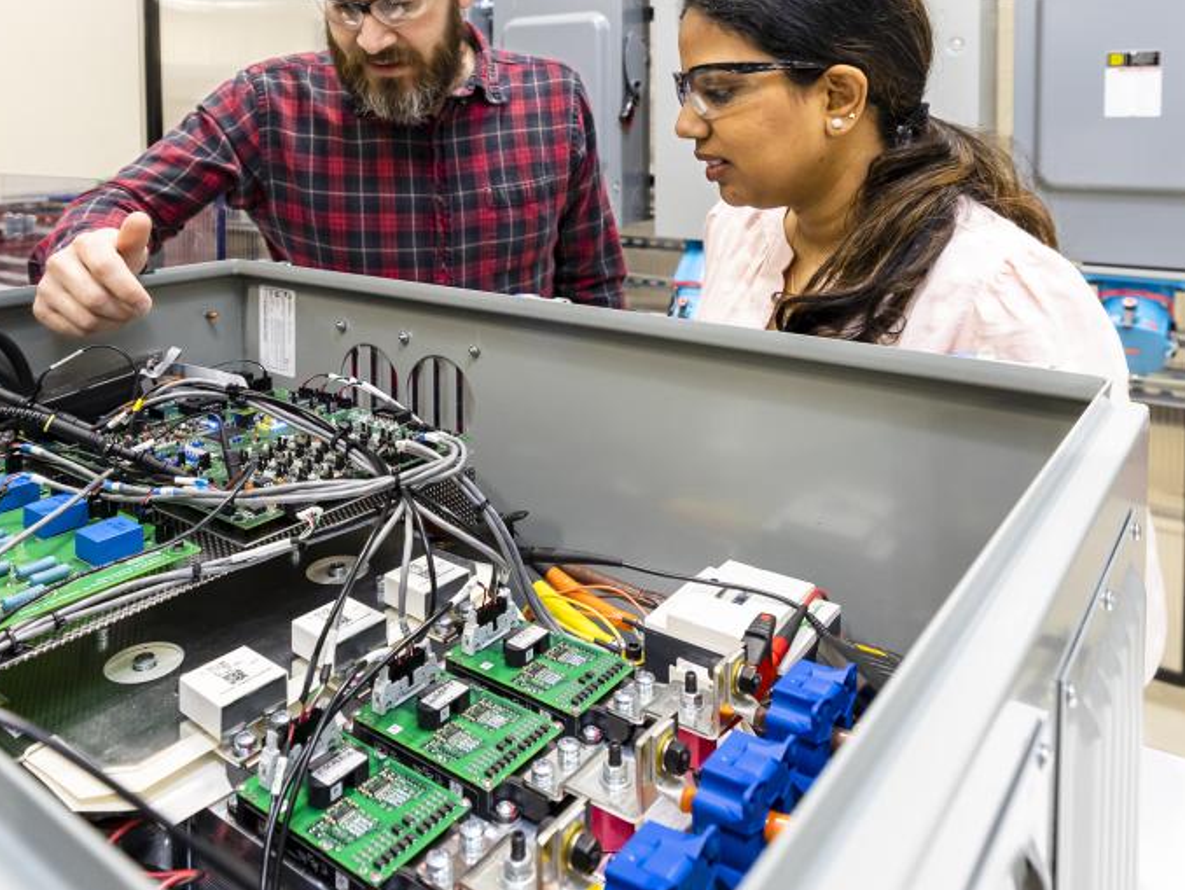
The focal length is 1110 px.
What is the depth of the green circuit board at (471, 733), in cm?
64.6
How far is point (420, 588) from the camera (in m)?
0.830
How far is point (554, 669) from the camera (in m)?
0.712
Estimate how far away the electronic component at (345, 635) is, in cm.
77.1
